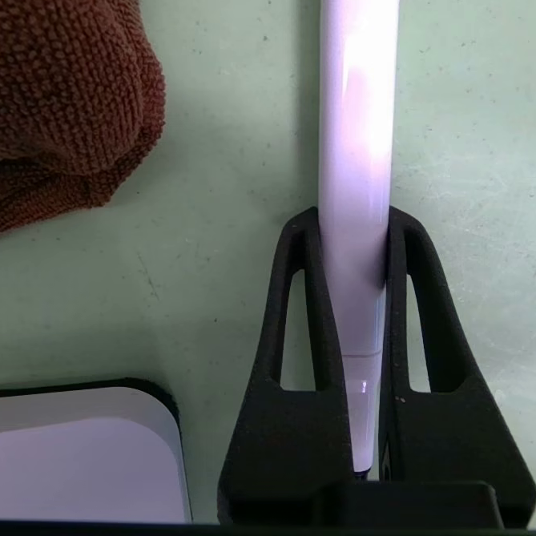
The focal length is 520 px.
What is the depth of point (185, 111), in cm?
10.6
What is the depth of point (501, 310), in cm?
12.4
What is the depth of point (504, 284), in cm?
12.2
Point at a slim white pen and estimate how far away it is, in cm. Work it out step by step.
Position in the image: (355, 119)
Edge pixels: (319, 213), (388, 215)
Span in the image = sqrt((388 - 319)^2 + (215 - 213)^2) = 69 px
Actual span ≈ 1.3 cm
Depth = focal length * actual span / span in the image = 520 * 1.3 / 69 = 9.8 cm
